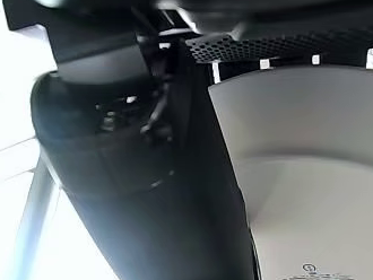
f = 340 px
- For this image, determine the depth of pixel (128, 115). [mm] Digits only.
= 61
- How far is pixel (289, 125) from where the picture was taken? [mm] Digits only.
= 114
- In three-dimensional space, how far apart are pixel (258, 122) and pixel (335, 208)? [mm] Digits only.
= 45
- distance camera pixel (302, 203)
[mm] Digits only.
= 123
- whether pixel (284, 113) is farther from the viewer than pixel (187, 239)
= Yes.
